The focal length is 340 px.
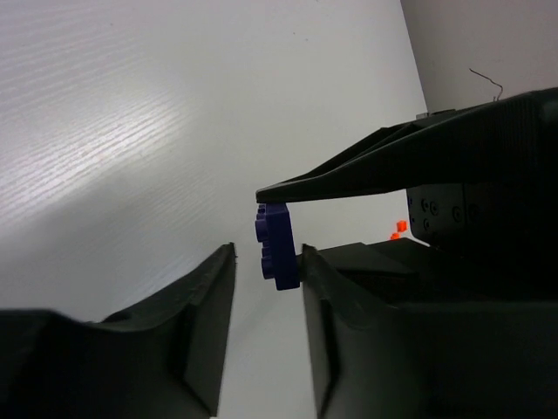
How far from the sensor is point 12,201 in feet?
0.69

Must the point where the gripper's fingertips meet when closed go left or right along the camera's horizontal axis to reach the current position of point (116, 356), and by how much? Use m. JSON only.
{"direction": "left", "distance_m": 0.017}

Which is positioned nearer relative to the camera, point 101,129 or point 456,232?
point 456,232

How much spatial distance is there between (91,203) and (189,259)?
9.0 cm

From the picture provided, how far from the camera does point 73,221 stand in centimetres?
23.2

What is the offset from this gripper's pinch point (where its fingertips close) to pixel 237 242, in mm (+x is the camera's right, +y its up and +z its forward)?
(-37, -13, 182)

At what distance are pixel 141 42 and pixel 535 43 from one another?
0.62 metres

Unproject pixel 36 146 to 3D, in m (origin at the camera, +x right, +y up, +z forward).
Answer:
(-0.158, 0.041, 0.218)

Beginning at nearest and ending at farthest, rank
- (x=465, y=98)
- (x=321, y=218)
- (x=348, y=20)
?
1. (x=321, y=218)
2. (x=348, y=20)
3. (x=465, y=98)

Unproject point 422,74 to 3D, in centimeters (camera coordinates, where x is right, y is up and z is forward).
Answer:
(28.3, 27.2, 68.4)

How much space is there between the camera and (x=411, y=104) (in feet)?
1.97

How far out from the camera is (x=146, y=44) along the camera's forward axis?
0.27m

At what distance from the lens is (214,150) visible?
1.027 feet

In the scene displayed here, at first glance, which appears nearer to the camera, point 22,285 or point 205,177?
point 22,285

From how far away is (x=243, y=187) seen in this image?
0.34 meters

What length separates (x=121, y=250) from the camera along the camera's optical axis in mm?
255

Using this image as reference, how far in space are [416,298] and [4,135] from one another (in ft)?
0.81

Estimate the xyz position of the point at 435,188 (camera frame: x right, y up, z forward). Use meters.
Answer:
(0.070, 0.010, 0.155)

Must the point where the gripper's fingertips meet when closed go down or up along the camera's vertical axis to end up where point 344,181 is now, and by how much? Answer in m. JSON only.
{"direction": "up", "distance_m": 0.030}

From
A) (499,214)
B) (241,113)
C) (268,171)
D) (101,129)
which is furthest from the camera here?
(268,171)

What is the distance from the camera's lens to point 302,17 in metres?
0.40

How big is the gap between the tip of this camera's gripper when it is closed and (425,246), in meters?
0.08

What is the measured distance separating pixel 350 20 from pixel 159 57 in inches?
12.00

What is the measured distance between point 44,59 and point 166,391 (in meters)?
0.24

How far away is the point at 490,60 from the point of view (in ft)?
1.98

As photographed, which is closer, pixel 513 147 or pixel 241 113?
pixel 513 147

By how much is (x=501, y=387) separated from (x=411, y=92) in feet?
2.13
